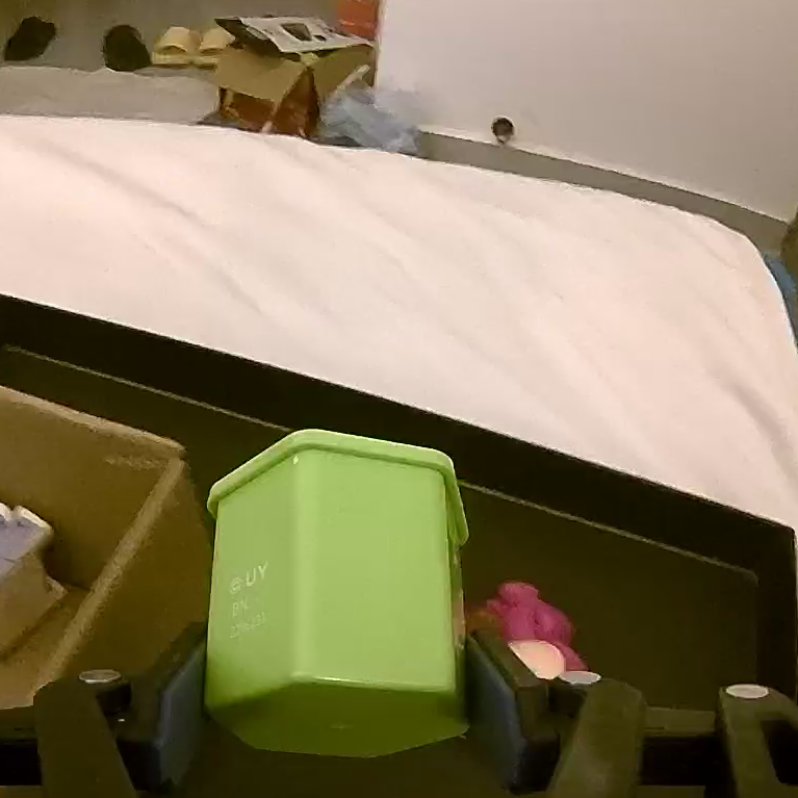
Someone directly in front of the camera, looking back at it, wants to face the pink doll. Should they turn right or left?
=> Left.
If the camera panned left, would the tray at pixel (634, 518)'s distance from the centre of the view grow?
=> Yes.
